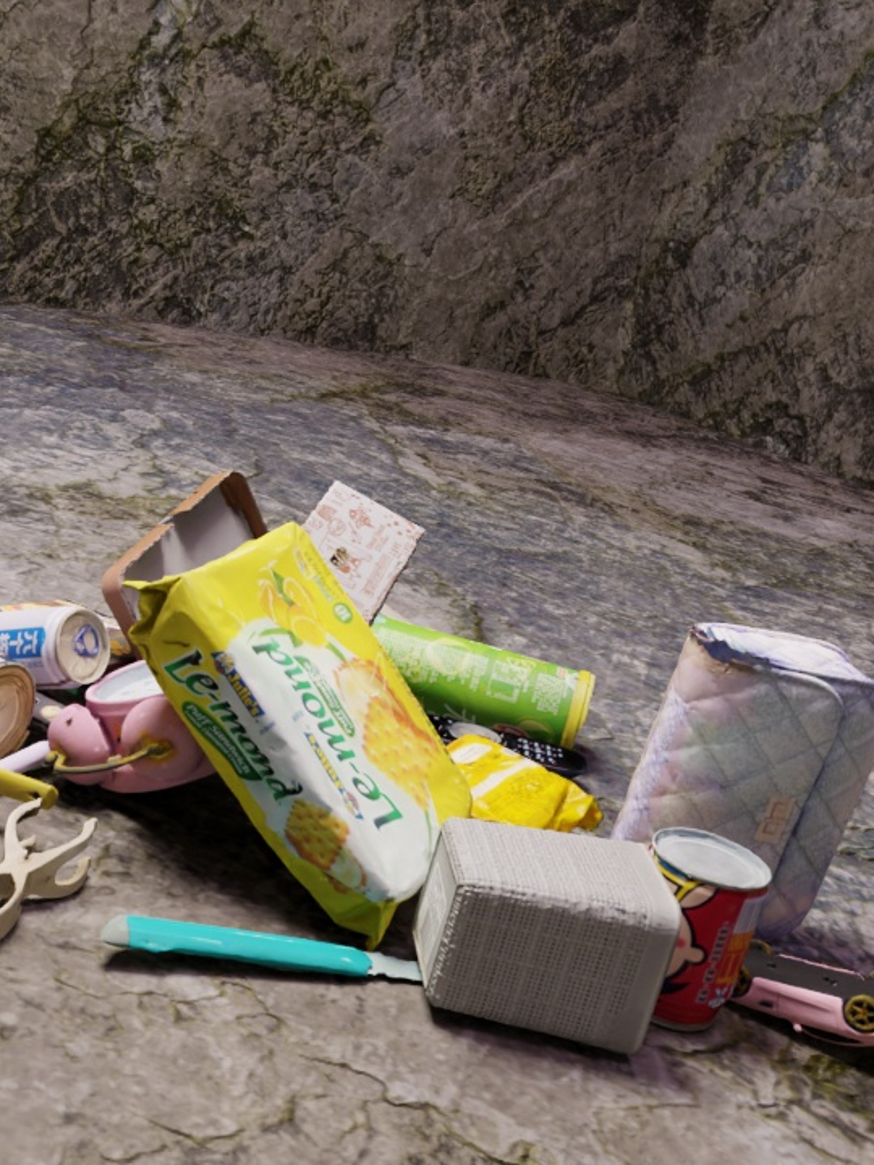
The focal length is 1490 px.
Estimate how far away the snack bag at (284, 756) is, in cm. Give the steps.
Edge pixels: (137, 582), (376, 946)
Real size ≈ 25.8 cm
Size in the image = √((376 - 137)² + (946 - 582)²) = 435 px
Distance = focal length · real size / size in the image = 1490 · 25.8 / 435 = 88.4 cm
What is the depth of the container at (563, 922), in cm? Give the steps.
Edge pixels: (419, 896), (669, 959)
Real size ≈ 13.7 cm
Size in the image = √((669 - 419)² + (959 - 896)²) = 258 px
Distance = focal length · real size / size in the image = 1490 · 13.7 / 258 = 79.1 cm
